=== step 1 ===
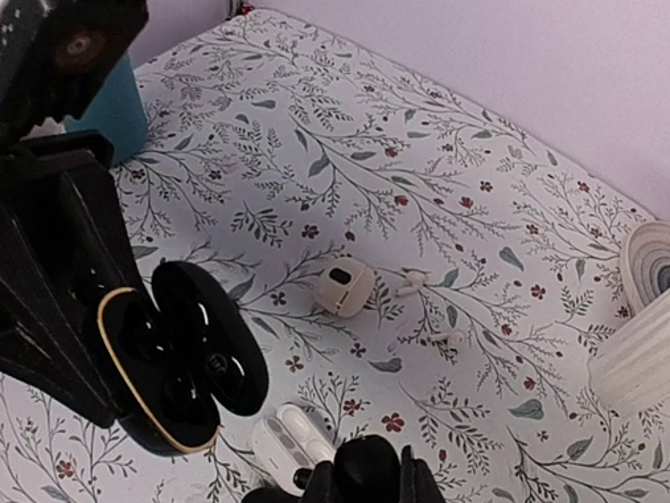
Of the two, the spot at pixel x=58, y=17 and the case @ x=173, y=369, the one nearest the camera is the spot at pixel x=58, y=17.
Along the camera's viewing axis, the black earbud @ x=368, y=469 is 0.086 m out.
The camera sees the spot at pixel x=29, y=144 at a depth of 0.140 m.
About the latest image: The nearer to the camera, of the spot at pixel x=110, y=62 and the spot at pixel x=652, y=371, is the spot at pixel x=110, y=62.
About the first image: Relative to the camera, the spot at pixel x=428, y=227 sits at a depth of 0.454 m.
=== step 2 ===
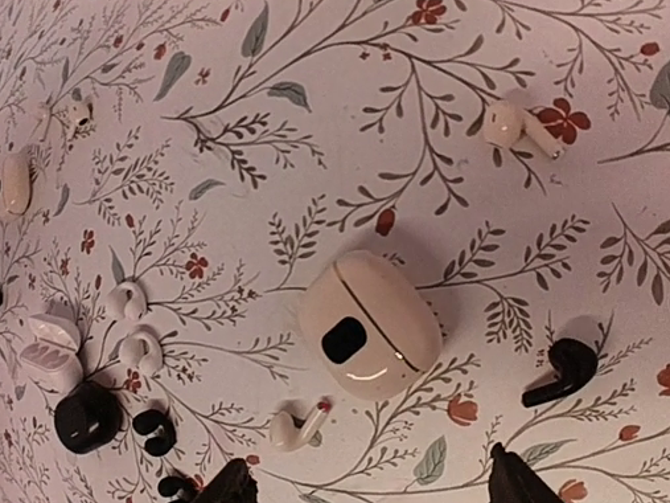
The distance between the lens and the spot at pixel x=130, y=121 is 0.253 m.
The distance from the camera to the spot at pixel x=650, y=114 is 0.132 m.
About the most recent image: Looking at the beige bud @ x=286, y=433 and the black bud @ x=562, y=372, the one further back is the beige bud.
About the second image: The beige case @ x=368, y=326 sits 0.153 m from the camera.
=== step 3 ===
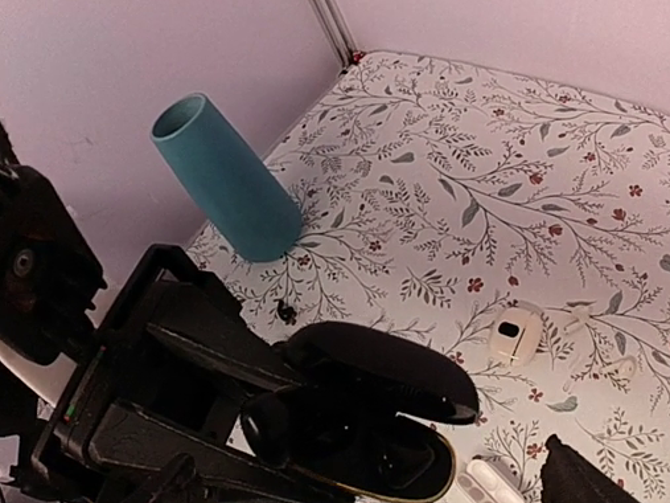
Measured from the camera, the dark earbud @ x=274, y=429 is 0.100 m away.
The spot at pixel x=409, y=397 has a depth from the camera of 0.106 m.
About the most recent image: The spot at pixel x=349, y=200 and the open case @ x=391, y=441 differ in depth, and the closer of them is the open case @ x=391, y=441.
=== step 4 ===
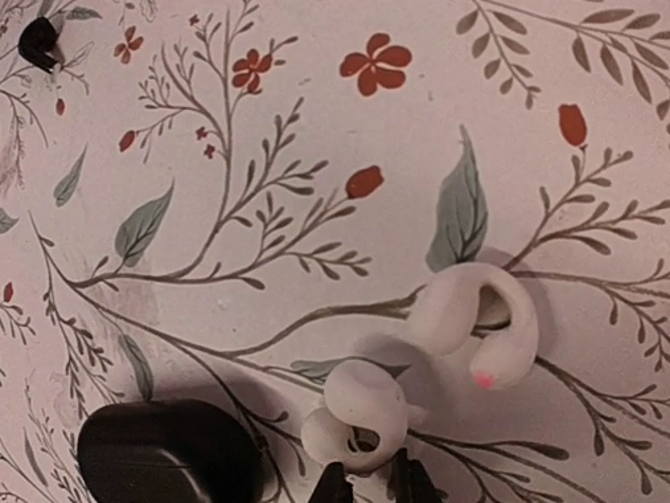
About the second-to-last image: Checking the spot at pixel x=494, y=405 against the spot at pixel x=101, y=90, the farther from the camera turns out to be the spot at pixel x=101, y=90.
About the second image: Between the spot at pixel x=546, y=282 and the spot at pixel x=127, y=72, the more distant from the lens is the spot at pixel x=127, y=72.
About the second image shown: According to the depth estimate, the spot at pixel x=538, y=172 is 0.151 m from the camera.
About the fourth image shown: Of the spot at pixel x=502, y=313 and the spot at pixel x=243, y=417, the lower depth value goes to the spot at pixel x=502, y=313.
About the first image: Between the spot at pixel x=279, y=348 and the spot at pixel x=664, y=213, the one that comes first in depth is the spot at pixel x=279, y=348.
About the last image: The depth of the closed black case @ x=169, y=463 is 0.099 m.
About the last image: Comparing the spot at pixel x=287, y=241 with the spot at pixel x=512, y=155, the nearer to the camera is the spot at pixel x=512, y=155.
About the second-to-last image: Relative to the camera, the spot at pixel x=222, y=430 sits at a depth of 0.166 m.
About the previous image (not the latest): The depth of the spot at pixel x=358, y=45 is 0.770 m.
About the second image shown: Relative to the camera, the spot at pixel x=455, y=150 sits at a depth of 0.166 m.
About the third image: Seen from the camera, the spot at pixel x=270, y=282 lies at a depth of 0.547 m.
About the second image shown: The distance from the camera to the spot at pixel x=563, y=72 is 0.147 m.
